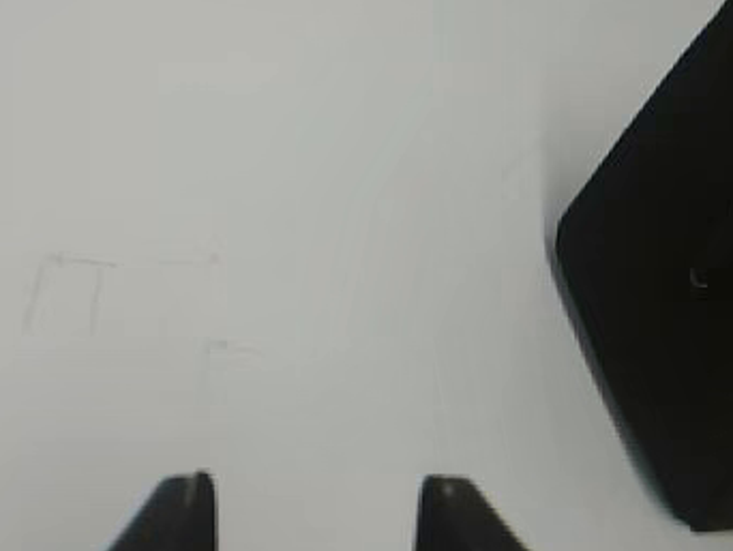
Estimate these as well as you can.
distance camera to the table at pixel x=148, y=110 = 19.4 inches
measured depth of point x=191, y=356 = 15.8 inches
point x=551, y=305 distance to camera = 18.4 inches
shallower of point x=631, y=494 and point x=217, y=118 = point x=631, y=494
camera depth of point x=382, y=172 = 19.7 inches
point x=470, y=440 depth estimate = 16.0 inches
